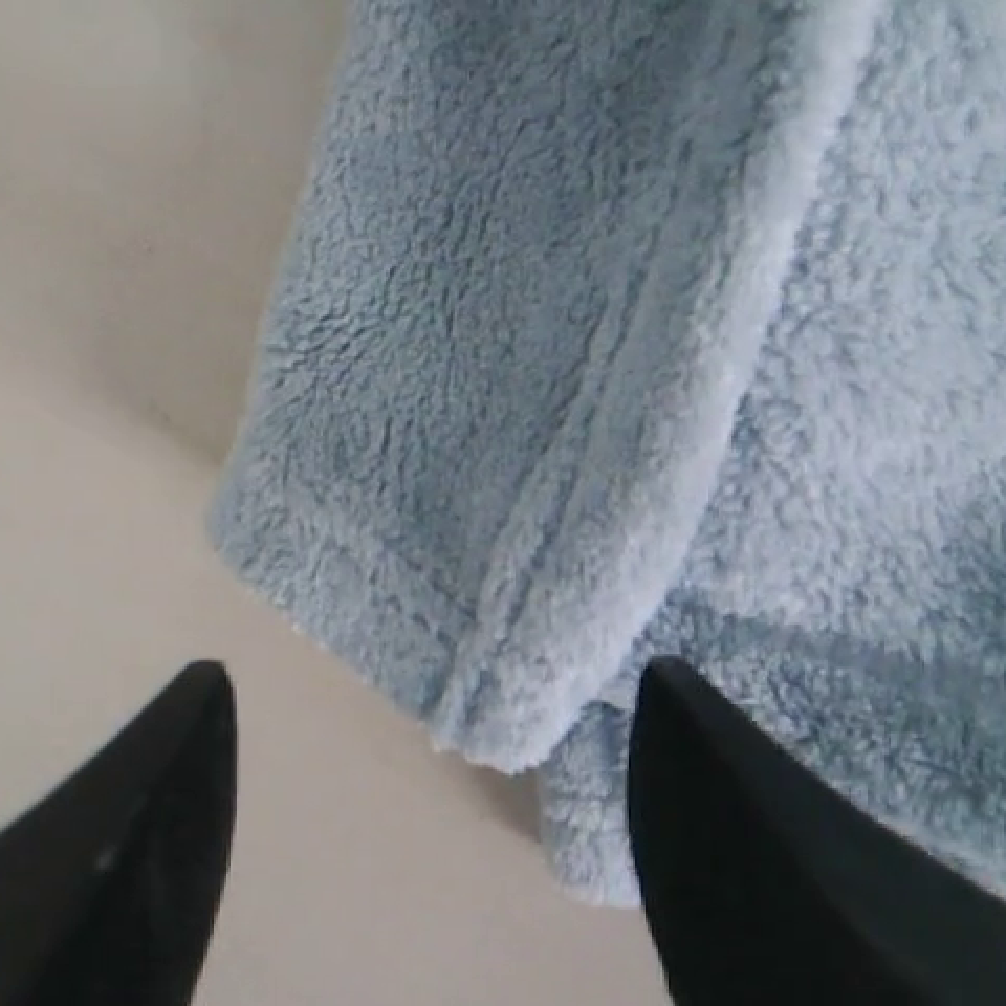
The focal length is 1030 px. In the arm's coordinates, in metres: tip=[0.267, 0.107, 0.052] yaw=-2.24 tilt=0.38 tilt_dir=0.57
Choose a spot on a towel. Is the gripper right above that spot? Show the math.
Towel: at (826, 434)
Spot straight below the gripper: (550, 576)
Offset right in the picture: about 0.039 m
Offset up in the picture: about 0.030 m
Picture right, in the arm's axes = (cos(yaw), sin(yaw)) = (cos(-2.24), sin(-2.24)) = (-0.620, -0.784)
Picture up, in the arm's axes = (-sin(yaw), cos(yaw)) = (0.784, -0.620)
Move = offset right * picture right + offset up * picture up = 0.039 * (-0.620, -0.784) + 0.030 * (0.784, -0.620) = (-0.001, -0.049) m
Target = tip + move = (0.267, 0.107) + (-0.001, -0.049) = (0.266, 0.058) m
Length of the move = sqrt((-0.001)^2 + (-0.049)^2) = 0.049 m
Lined up (within 0.02 m)? 0.049 >= 0.02, so no
